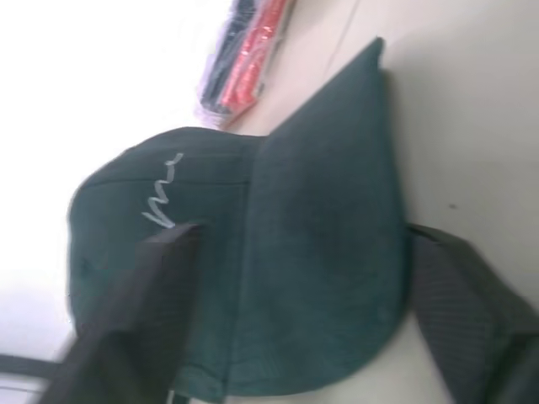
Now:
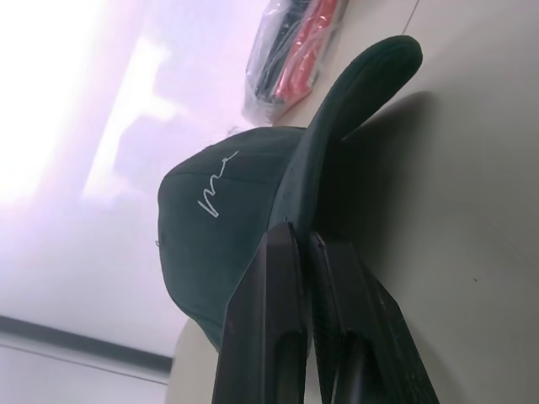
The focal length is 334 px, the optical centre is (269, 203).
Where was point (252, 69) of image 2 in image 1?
[198, 77]
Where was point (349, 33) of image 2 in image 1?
[292, 46]
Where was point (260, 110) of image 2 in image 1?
[207, 119]
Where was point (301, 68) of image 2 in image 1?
[246, 78]
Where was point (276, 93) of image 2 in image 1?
[222, 102]
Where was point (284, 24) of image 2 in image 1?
[229, 33]
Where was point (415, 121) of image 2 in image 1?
moved
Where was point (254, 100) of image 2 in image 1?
[201, 109]
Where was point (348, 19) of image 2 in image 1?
[291, 32]
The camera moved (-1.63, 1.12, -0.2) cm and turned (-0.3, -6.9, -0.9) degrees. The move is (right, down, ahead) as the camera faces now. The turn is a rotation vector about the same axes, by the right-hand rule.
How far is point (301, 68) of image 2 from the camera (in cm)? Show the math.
Match in image 1: (246, 78)
Lens distortion: small
With the camera's turn undone = (246, 78) rotated by (0.3, 6.9, 0.9) degrees = (288, 76)
Disparity in x = 288 - 301 = -13 px
Pixels from centre = 288 - 269 = 19 px
Depth = (focal length * move right - pixels from centre * move ahead) / disparity = (334 * (-1.63) - 19 * (-0.2)) / (-13) = (-544.42 - (-3.8)) / (-13) = -540.62 / (-13) = 41.6 cm
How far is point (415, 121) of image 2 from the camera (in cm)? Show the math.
Match in image 1: it moved, so can't triangulate
Estimated depth: about 16.5 cm
